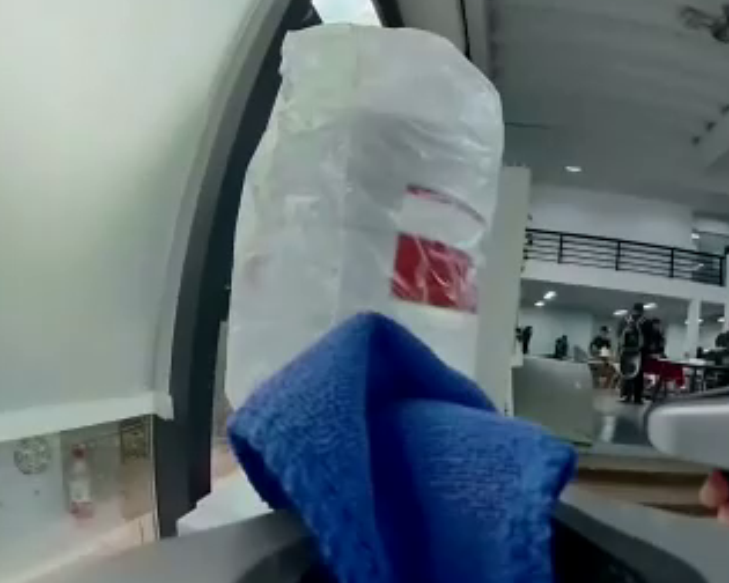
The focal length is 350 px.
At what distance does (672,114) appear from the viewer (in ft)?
5.731

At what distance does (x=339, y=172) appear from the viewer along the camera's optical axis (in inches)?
10.73

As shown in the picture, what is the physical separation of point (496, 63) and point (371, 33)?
2308 millimetres

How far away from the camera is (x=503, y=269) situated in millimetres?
1418

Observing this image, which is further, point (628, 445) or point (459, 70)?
point (628, 445)

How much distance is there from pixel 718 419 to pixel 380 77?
0.320 meters

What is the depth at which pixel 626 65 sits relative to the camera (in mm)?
1569

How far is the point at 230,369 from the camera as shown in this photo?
29.1 cm

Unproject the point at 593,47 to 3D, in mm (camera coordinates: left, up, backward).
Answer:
(-1249, 1513, -1550)

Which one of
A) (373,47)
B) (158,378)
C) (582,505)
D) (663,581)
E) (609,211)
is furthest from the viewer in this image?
(609,211)

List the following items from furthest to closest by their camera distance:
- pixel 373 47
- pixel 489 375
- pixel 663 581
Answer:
pixel 489 375, pixel 373 47, pixel 663 581

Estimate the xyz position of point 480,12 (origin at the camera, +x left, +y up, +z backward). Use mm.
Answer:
(-497, 1453, -1474)

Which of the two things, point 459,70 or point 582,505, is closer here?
point 582,505

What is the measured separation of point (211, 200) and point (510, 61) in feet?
7.001

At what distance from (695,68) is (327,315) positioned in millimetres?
2619

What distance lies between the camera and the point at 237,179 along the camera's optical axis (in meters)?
0.805

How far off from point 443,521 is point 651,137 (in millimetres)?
3276

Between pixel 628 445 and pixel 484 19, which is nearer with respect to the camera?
pixel 484 19

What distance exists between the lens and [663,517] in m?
0.053

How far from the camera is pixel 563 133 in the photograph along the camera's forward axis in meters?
2.451

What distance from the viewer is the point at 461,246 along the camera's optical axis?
0.977 feet

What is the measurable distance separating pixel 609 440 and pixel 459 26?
3.137 m

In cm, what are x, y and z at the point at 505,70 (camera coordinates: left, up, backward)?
(-86.2, 152.4, -201.8)
